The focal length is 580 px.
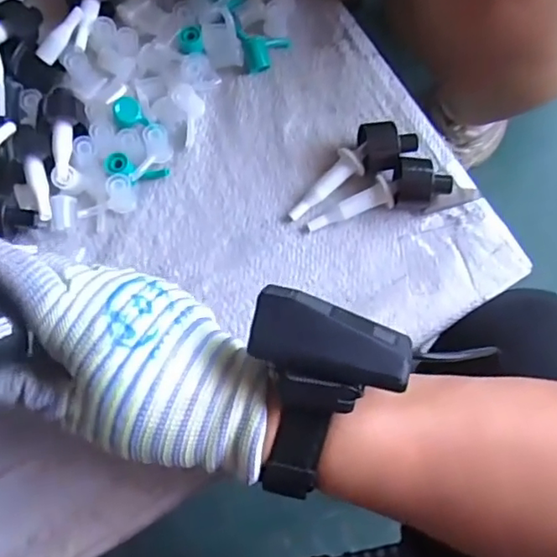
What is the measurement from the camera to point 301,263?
371mm

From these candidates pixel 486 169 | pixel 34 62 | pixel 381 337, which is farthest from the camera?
pixel 486 169

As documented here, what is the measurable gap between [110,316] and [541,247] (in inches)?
37.77

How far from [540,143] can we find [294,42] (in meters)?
0.726

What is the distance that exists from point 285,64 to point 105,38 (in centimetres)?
12.1

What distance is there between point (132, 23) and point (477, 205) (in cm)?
26.1

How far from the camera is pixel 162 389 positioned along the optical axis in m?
0.259

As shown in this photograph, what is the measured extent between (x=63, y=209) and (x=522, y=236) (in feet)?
3.012

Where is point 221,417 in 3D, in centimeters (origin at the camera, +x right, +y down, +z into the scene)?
(-2.6, 6.3, 26.2)

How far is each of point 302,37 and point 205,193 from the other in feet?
0.429

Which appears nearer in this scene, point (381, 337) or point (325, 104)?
point (381, 337)

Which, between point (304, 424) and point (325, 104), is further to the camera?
point (325, 104)

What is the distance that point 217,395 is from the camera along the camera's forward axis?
0.266 metres

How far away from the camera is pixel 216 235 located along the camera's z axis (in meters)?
0.375

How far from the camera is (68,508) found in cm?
33.1

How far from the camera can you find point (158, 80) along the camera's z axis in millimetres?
385

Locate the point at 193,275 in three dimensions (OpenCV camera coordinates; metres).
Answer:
(-0.054, -0.002, 0.368)

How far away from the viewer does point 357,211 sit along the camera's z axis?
367 mm

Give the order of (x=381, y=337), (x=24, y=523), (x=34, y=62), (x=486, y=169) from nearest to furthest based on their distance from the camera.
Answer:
(x=381, y=337) → (x=24, y=523) → (x=34, y=62) → (x=486, y=169)

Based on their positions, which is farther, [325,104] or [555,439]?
[325,104]

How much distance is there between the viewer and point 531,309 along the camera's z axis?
386mm

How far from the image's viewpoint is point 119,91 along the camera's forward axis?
380mm

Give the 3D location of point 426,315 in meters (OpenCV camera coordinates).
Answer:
(0.093, 0.023, 0.365)
